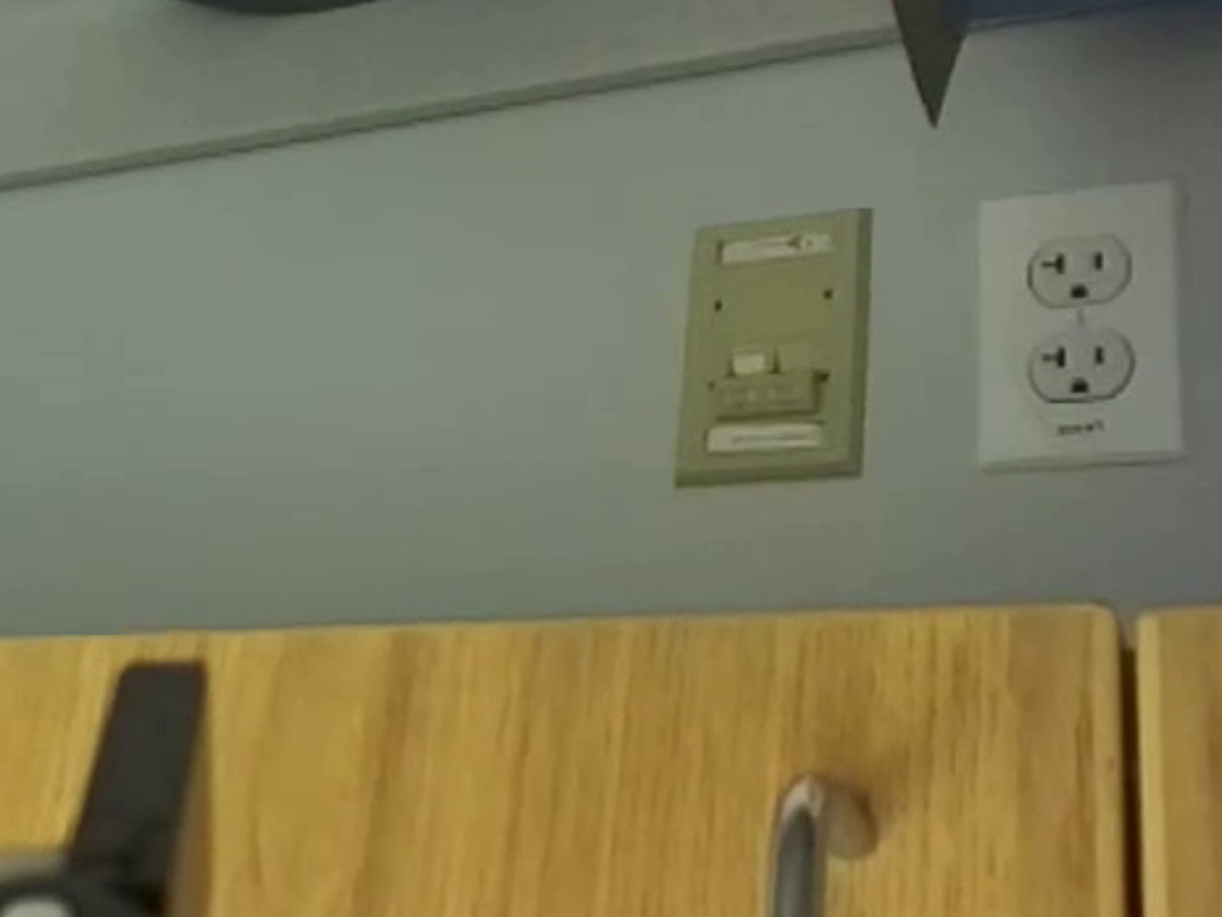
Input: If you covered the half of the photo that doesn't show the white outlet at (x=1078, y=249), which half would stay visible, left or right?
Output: right
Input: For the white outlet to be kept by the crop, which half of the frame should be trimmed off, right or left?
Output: left
